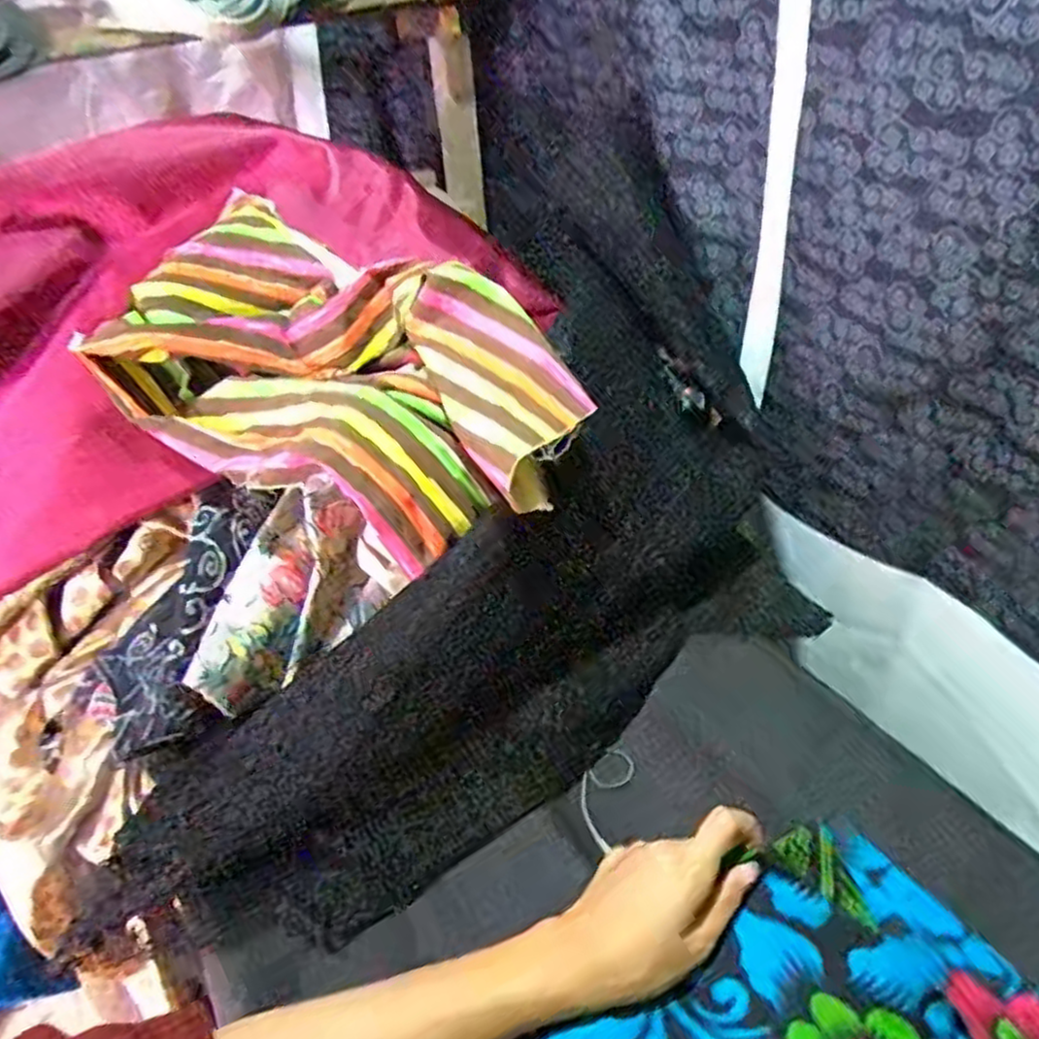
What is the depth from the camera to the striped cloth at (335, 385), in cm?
54.9
